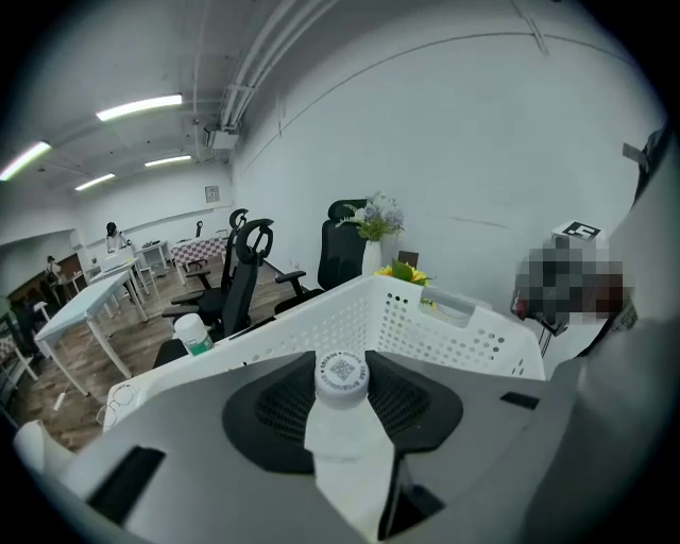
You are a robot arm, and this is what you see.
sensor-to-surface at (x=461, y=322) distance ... 44.8 cm
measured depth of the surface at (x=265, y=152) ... 208.3 cm
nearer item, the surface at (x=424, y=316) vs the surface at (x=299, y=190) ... the surface at (x=424, y=316)
